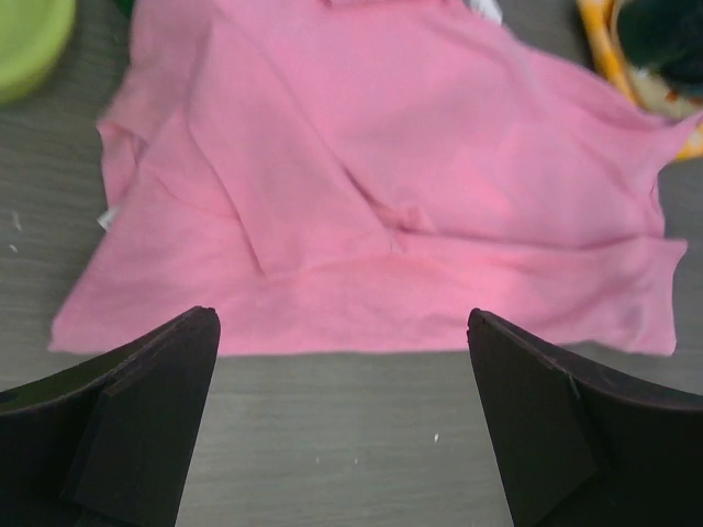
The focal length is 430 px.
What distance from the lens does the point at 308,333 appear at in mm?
347

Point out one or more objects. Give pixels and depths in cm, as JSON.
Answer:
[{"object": "pink shirt", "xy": [374, 187], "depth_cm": 32.8}]

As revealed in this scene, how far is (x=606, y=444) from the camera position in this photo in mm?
71

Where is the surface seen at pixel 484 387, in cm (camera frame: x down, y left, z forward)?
(3.7, -4.1, 13.2)

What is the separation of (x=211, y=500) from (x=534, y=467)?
0.288 metres

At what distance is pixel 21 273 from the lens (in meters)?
0.273

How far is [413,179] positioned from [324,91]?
0.122m

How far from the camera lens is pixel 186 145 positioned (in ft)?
0.944

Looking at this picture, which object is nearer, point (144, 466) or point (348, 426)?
point (144, 466)

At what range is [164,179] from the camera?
11.90 inches

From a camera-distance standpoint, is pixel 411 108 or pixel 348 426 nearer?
pixel 411 108

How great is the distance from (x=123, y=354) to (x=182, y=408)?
1.03 inches

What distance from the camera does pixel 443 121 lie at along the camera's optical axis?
0.353m

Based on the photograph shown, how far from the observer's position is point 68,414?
0.069 m

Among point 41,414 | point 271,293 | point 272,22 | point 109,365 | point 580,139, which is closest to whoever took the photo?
point 41,414

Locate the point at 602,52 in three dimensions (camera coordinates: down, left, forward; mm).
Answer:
(-239, -279, 475)

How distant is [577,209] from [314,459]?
0.379m

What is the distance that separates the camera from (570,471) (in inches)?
3.23
